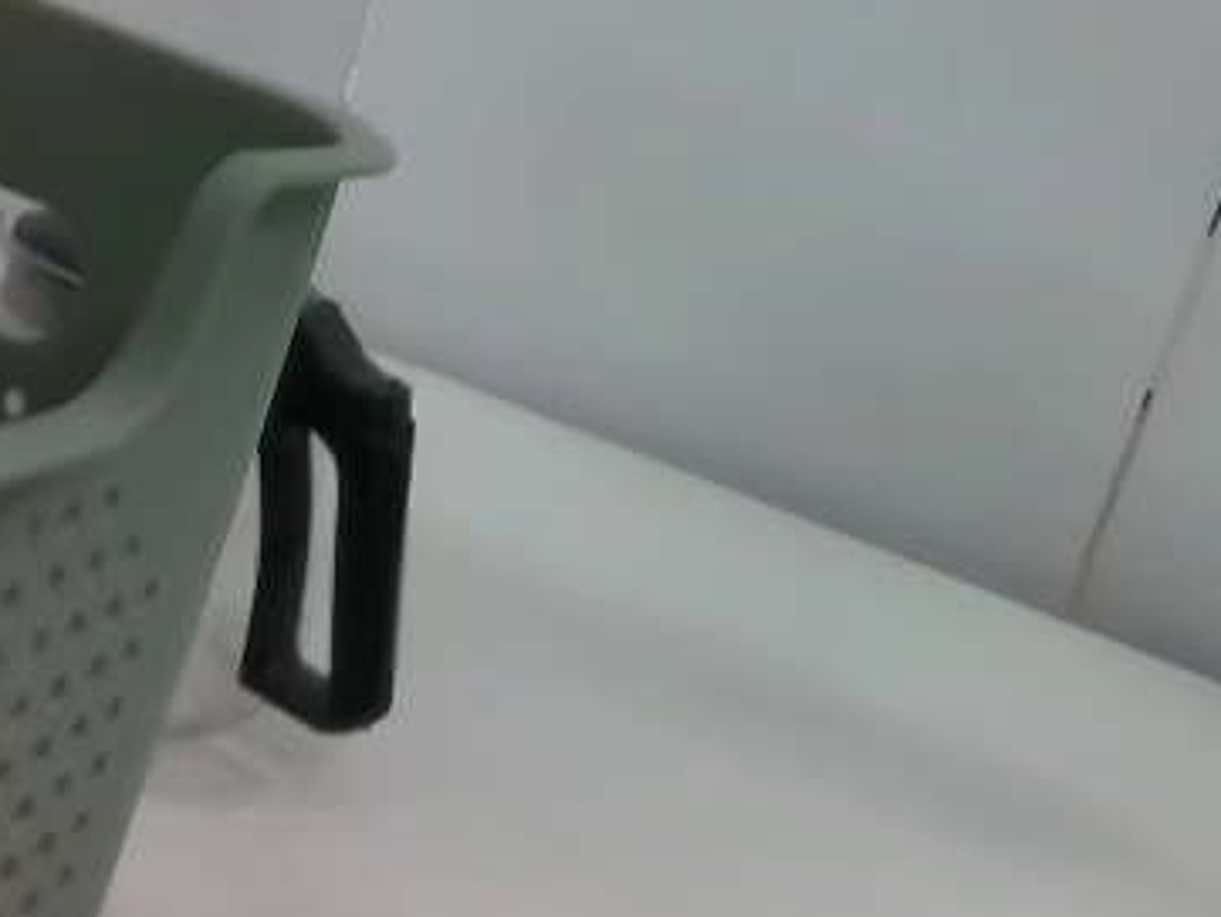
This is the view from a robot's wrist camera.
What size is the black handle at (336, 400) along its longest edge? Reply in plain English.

The estimate for the length of the black handle at (336, 400) is 10.3 cm.

